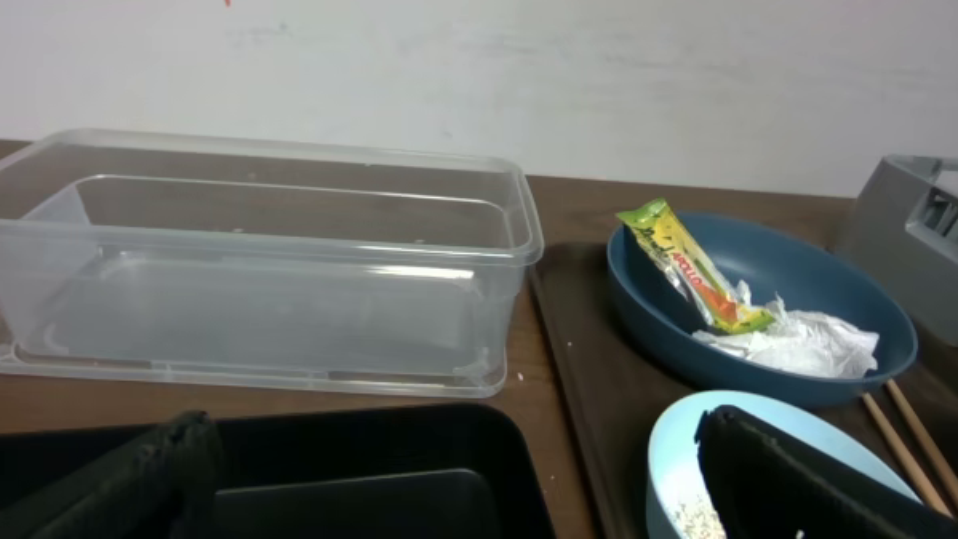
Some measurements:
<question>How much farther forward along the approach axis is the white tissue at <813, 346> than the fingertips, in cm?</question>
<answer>About 20.6 centimetres.</answer>
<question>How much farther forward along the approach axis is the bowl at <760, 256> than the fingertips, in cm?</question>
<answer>About 31.4 centimetres.</answer>
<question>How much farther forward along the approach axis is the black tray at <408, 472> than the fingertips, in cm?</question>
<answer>About 11.9 centimetres.</answer>
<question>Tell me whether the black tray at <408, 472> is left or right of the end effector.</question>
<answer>Left.</answer>
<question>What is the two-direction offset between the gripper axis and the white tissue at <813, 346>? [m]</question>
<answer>Right: 0.234 metres and down: 0.132 metres.</answer>
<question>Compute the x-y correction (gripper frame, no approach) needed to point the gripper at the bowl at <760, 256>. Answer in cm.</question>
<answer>Right: 25.2 centimetres and down: 12.0 centimetres.</answer>
